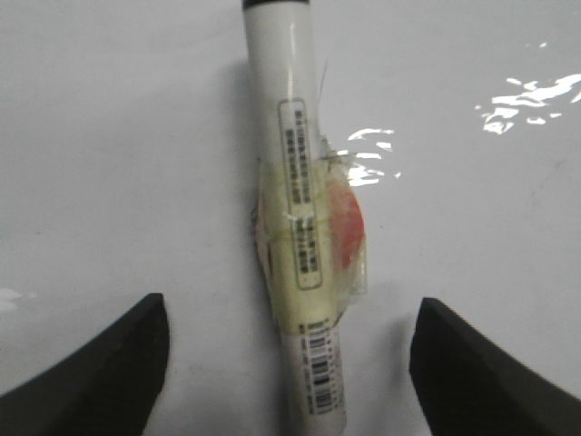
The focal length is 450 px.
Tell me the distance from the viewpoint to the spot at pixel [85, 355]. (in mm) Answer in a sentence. The spot at pixel [85, 355] has a depth from the camera of 82 millimeters.
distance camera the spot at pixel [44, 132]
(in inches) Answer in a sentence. The spot at pixel [44, 132] has a depth from the camera of 4.7 inches.
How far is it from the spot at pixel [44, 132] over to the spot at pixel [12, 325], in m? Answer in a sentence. The actual distance between the spot at pixel [44, 132] and the spot at pixel [12, 325] is close to 0.052 meters.
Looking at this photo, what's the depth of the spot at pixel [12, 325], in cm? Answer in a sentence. From the viewpoint of this photo, the spot at pixel [12, 325] is 12.0 centimeters away.
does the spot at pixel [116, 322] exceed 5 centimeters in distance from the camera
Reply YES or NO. YES
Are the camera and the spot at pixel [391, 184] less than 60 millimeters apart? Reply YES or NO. NO
